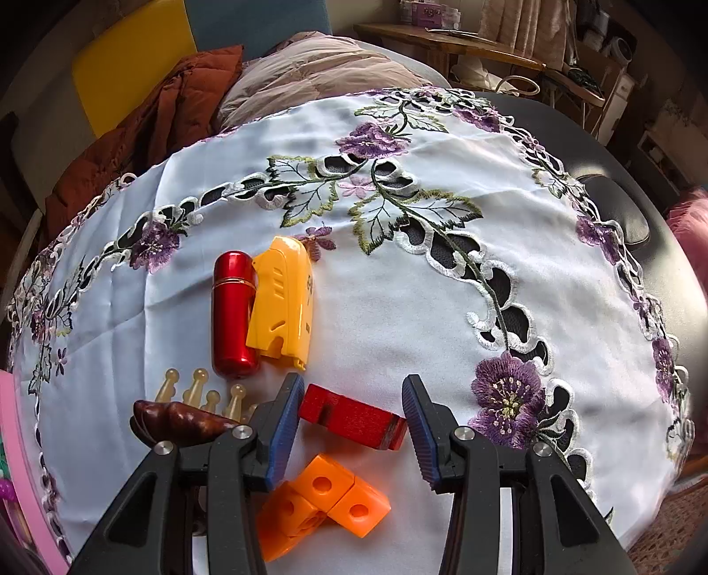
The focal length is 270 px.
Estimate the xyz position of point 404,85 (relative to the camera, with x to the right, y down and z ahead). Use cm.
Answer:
(8.3, -35.5, 31.5)

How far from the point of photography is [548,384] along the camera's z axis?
12.2 cm

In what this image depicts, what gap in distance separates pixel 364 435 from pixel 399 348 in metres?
0.06

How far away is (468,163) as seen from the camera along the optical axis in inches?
7.79

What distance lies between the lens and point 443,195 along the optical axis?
18.2 centimetres

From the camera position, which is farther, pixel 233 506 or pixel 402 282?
pixel 402 282

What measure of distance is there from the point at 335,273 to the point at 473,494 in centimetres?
13.5

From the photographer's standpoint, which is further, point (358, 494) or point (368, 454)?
point (368, 454)

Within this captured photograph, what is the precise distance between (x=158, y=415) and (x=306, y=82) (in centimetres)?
45.2

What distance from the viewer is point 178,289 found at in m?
0.16

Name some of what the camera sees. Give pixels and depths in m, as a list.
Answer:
- yellow shell (283, 301): 0.129 m
- red block (354, 420): 0.098 m
- red capsule (235, 310): 0.131 m

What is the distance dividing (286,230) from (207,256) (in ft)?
0.20

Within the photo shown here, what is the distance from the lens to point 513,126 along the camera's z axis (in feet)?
0.77

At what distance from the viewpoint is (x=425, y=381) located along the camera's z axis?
13.1 cm

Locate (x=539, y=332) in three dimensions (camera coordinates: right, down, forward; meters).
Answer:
(0.113, 0.014, 0.136)

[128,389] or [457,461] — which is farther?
[128,389]

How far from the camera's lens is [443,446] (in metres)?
0.07

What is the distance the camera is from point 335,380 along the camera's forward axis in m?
0.14
